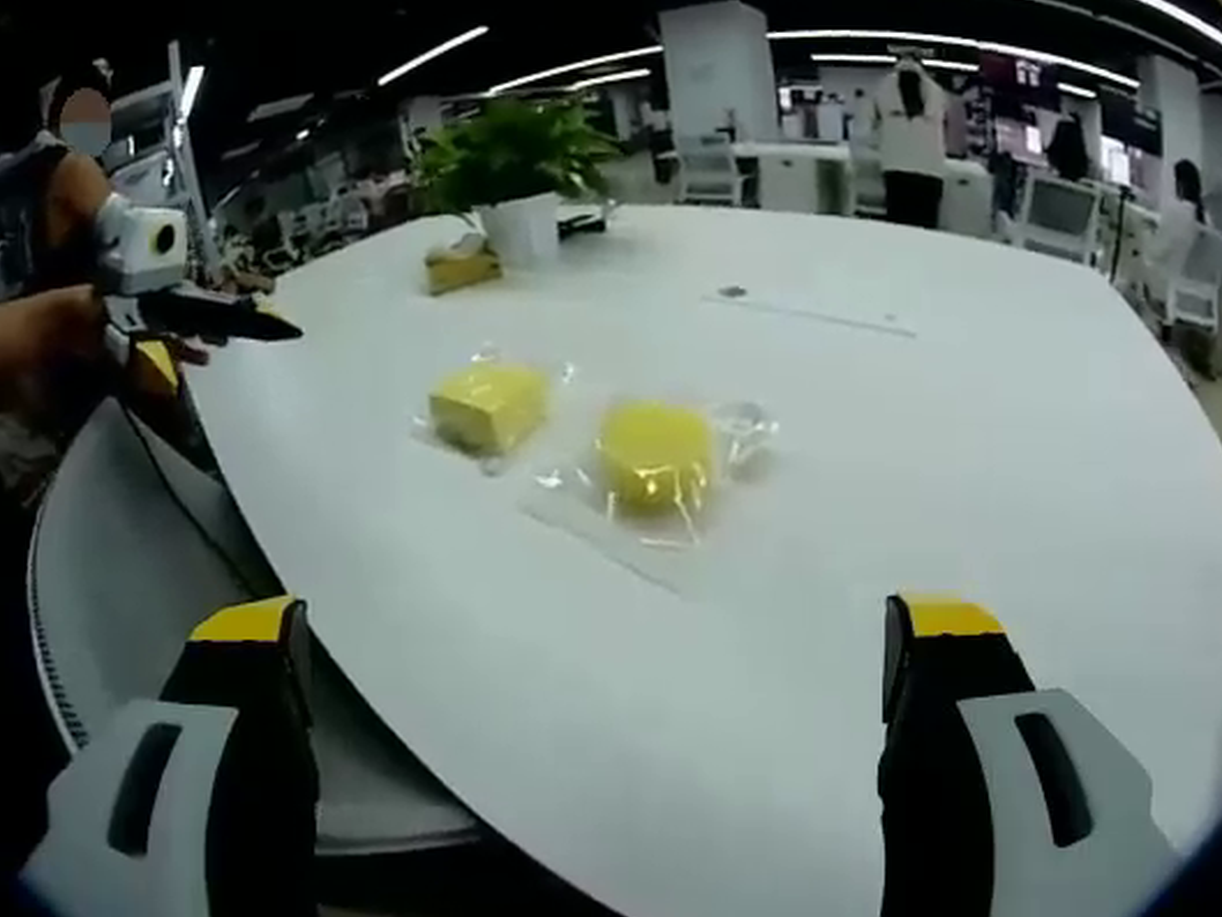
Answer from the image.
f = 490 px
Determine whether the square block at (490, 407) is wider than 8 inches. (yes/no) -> no
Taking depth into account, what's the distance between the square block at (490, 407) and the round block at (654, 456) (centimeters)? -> 14.0
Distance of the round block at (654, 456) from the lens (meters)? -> 0.308
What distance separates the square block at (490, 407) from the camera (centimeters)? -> 37.5
